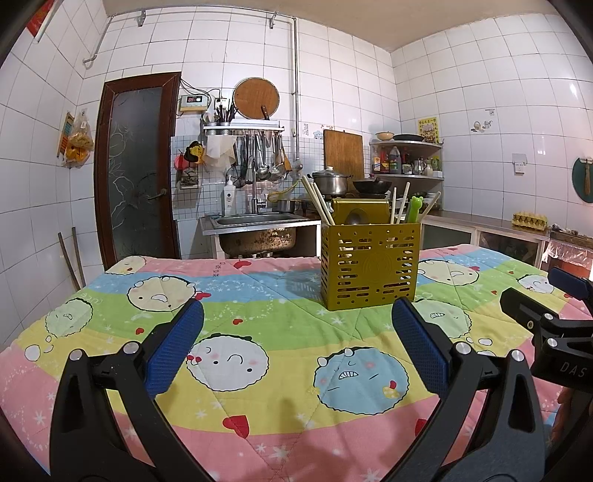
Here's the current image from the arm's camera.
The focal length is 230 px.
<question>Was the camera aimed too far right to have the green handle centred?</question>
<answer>no</answer>
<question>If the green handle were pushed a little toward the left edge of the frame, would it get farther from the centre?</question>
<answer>no</answer>
